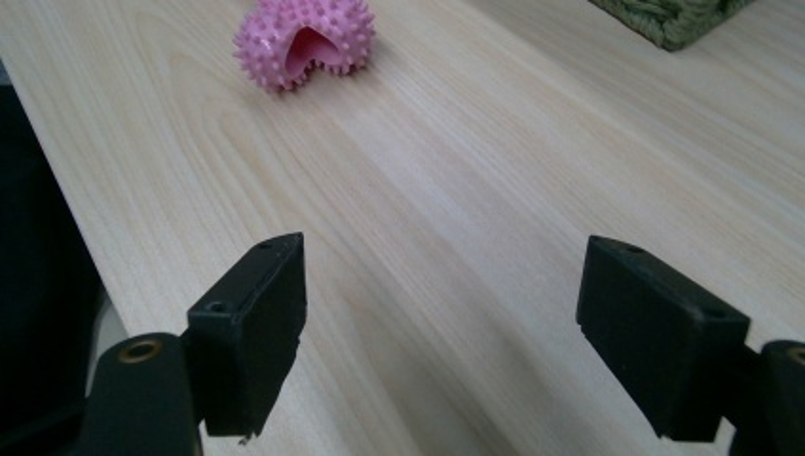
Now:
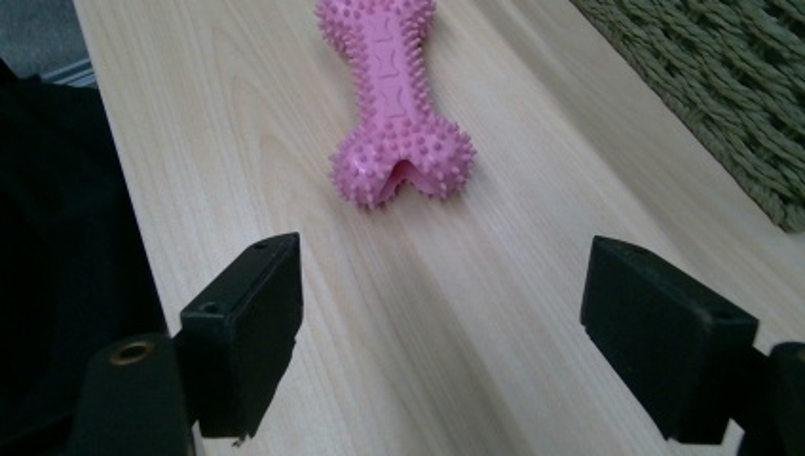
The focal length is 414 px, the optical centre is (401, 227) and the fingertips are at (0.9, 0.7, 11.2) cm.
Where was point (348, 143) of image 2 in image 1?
[248, 21]
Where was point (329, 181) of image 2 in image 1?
[238, 67]
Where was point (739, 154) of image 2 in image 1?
out of view
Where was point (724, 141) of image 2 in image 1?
out of view
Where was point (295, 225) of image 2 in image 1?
[211, 124]
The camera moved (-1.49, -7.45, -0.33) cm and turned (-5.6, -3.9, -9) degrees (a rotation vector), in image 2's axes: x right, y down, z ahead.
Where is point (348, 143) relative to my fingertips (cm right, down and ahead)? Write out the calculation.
In image 1: (248, 21)
Lens distortion: small
Without the rotation = (248, 21) rotated by (5.6, 3.9, 9) degrees = (310, -48)
Shift in y = -48 − 143 = -191 px
Pixels from centre = -48 − 227 = -275 px
Depth = (focal length × move down − pixels from centre × move ahead) ÷ shift = (414 × (-7.45) − (-275) × (-0.33)) ÷ (-191) = (-3084.3 − 90.75) ÷ (-191) = -3175.05 ÷ (-191) = 16.6 cm
Right of the camera = (x − centre x) × depth ÷ focal length = (348 − 401) × 16.6 ÷ 414 = -2.1 cm
Down from the camera = (y − centre y) × depth ÷ focal length = (143 − 227) × 16.6 ÷ 414 = -3.4 cm
From the fingertips = (right, down, depth) − fingertips = (-2.1, -3.4, 16.6) − (0.9, 0.7, 11.2) = (-3.0, -4.1, 5.4) cm
If I closed now, would that point be between the fingertips? no
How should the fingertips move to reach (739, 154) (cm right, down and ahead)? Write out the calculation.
In image 1: out of view, so can't triangulate
Estimated depth ≈ 16.8 cm
Right of the camera ≈ 13.9 cm
Down from the camera ≈ -3.0 cm
From the fingertips = (right, down, depth) − fingertips = (13.9, -3.0, 16.8) − (0.9, 0.7, 11.2) = (13.0, -3.7, 5.6) cm
If I closed now, would that point be between the fingertips? no
